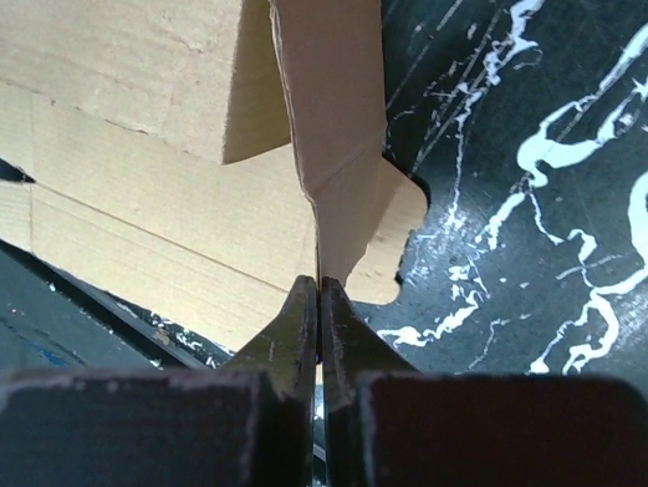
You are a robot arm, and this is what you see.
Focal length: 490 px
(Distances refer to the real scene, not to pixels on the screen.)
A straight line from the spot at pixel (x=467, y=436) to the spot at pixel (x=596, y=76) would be 0.165 meters long.
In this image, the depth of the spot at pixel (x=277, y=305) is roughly 0.242 meters.
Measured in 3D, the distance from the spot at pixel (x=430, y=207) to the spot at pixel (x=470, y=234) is 0.019 meters.
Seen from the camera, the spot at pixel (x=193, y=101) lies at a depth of 0.116 meters.
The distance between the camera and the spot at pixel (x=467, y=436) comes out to 0.032 meters.
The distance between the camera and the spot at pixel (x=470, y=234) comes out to 0.197 meters.
